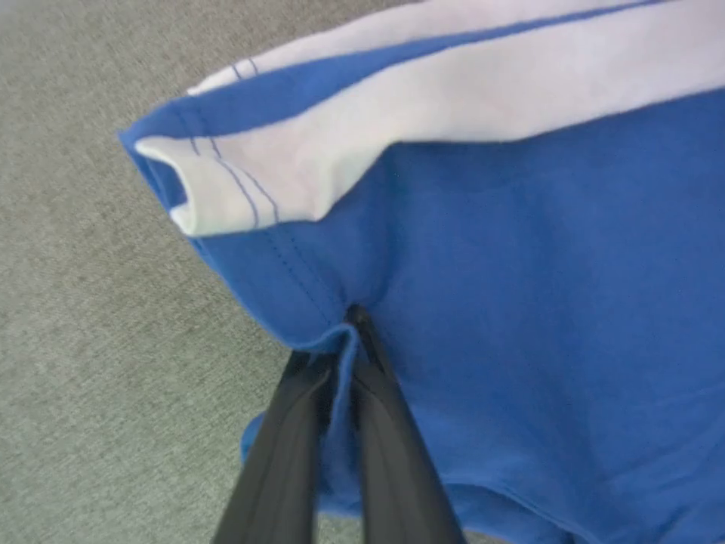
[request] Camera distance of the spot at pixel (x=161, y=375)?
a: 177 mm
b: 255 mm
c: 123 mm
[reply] c
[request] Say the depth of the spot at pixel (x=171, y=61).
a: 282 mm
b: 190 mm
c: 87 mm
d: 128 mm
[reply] d
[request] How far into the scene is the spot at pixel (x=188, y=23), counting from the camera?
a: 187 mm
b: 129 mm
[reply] b
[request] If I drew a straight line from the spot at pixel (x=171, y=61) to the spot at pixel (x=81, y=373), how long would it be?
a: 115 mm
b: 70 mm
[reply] a
